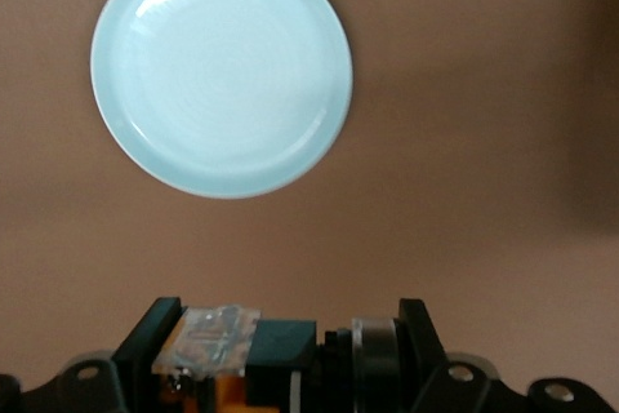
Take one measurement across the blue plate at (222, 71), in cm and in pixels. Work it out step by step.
True size ≈ 18.5 cm
Edge pixels: (92, 70), (351, 70)
Size in the image = 351 - 92 = 259 px
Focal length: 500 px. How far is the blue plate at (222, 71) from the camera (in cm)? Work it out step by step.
Depth = focal length · true size / size in the image = 500 · 18.5 / 259 = 35.7 cm
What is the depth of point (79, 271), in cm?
42.5
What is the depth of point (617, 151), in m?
0.428
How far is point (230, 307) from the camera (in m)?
0.147
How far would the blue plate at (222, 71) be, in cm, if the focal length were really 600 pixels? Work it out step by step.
Depth = focal length · true size / size in the image = 600 · 18.5 / 259 = 42.9 cm
